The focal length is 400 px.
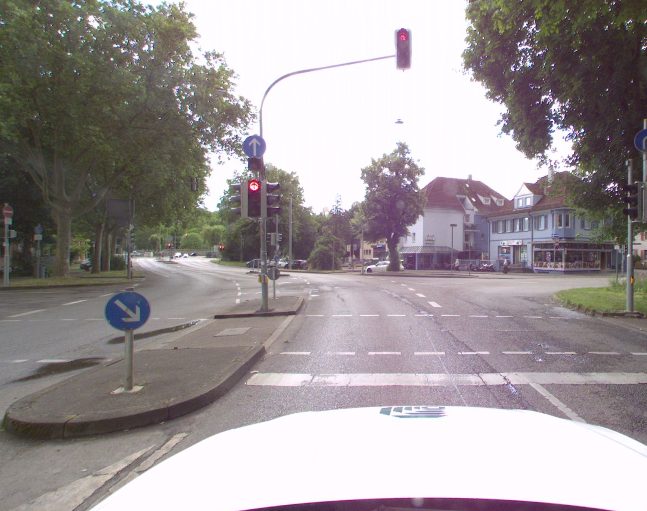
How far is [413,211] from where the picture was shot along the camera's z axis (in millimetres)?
33374

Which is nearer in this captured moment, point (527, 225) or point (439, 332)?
point (439, 332)

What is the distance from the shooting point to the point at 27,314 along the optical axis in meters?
14.0

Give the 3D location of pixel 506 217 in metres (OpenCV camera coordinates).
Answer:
(23.45, -4.87, 47.77)

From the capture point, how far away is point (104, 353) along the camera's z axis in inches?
303

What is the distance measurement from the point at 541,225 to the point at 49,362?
45.7 m

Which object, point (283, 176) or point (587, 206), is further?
point (283, 176)

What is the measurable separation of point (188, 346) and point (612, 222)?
46.8 ft

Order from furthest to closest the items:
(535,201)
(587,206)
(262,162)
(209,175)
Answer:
(535,201) → (209,175) → (587,206) → (262,162)

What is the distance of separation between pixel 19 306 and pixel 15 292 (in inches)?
283

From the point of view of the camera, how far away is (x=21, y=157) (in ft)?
91.0

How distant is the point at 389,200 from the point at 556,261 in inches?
791

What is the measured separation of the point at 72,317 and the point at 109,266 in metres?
38.4

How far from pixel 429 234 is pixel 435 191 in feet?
24.3

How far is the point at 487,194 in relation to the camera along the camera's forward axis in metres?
60.5

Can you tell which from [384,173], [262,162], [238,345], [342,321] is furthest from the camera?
[384,173]

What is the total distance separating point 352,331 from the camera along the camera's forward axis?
808 centimetres

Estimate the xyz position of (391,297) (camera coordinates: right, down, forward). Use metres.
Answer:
(2.60, 1.54, 14.69)

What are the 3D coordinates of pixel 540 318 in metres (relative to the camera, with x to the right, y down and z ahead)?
(5.42, 1.56, 9.19)

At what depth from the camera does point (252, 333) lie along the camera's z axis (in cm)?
818

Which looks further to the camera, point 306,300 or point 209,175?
point 209,175

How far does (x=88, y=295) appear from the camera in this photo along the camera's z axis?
796 inches

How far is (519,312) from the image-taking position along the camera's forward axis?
34.1 ft
